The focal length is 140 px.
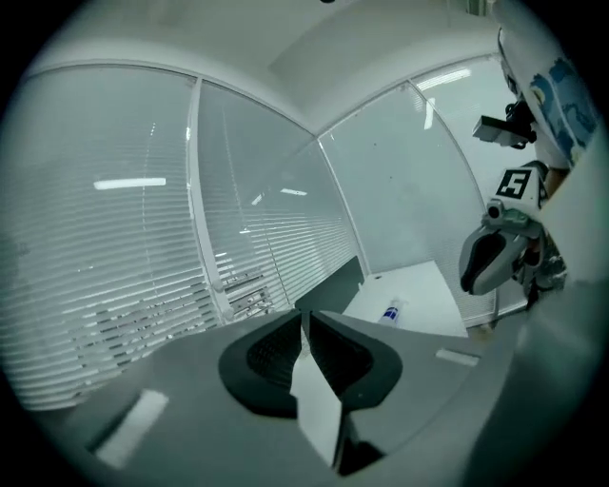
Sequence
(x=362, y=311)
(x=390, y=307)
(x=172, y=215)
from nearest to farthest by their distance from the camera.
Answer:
(x=172, y=215) → (x=390, y=307) → (x=362, y=311)

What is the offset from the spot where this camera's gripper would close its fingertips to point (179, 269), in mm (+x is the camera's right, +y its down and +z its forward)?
(-360, 28, 218)

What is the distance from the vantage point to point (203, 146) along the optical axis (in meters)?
0.478

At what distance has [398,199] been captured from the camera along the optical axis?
1.050 metres

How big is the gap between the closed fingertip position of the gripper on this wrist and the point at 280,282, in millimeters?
500

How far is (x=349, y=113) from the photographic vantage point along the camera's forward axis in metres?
1.121

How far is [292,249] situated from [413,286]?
76.5 cm

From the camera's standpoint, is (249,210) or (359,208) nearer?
(249,210)

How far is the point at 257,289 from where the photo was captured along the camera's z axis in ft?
1.636

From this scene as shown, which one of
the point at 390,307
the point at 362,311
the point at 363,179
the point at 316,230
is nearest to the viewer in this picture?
the point at 390,307

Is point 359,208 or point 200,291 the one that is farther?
point 359,208

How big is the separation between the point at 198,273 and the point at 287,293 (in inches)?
14.03

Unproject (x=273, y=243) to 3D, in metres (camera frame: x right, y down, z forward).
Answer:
(-0.135, 0.009, 0.625)

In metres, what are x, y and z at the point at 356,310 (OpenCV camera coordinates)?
(0.298, 0.398, 0.748)

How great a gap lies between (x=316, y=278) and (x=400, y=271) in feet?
2.580

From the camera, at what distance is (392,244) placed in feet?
3.733

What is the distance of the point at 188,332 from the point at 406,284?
110.4cm

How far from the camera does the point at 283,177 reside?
2.636 ft

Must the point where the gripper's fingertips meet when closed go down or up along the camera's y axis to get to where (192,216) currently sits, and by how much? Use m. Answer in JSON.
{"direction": "up", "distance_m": 0.133}

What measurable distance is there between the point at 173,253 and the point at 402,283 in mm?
1171

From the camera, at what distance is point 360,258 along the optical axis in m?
1.247

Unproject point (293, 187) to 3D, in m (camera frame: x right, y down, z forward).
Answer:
(-0.065, -0.327, 0.849)

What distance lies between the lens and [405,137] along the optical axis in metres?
0.900

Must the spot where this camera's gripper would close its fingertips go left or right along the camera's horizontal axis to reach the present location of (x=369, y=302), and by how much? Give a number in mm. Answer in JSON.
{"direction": "right", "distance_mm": 380}

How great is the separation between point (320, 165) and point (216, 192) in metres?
1.047

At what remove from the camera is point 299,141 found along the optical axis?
1109 mm

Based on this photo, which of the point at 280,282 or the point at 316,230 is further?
the point at 316,230
